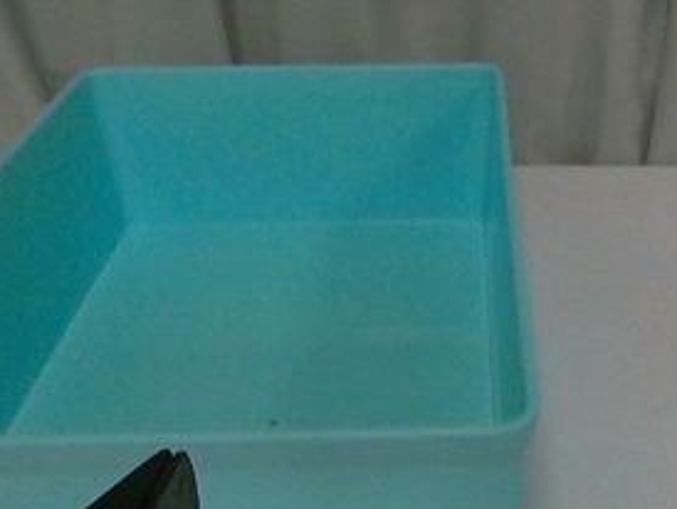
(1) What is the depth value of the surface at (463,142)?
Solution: 58.8 cm
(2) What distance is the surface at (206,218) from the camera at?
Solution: 63.3 cm
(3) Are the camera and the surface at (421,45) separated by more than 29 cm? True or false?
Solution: true
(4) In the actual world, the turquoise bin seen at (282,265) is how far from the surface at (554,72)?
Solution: 20.7 cm
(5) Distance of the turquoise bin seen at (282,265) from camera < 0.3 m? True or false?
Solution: false
